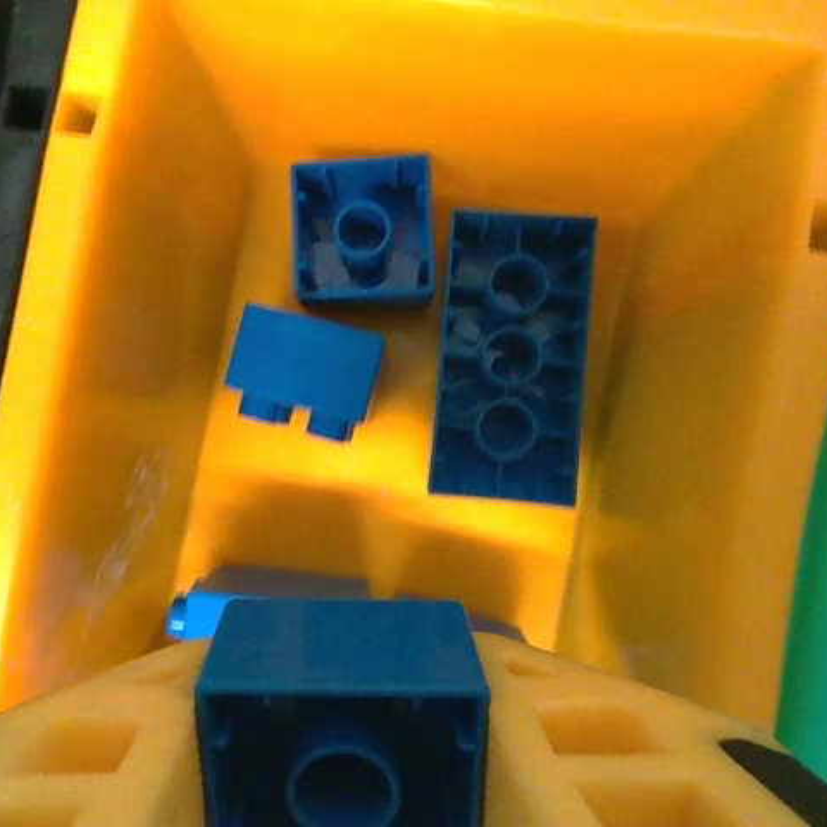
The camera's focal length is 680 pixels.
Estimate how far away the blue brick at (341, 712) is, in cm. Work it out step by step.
Physical size ~ 3.1 cm
Edge pixels: (195, 712), (488, 712)
Size in the image = 488 - 195 = 293 px
Distance from the camera = focal length * physical size / size in the image = 680 * 3.1 / 293 = 7.2 cm
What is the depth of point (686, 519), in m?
0.108
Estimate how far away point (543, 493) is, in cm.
14.7
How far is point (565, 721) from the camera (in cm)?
7.1
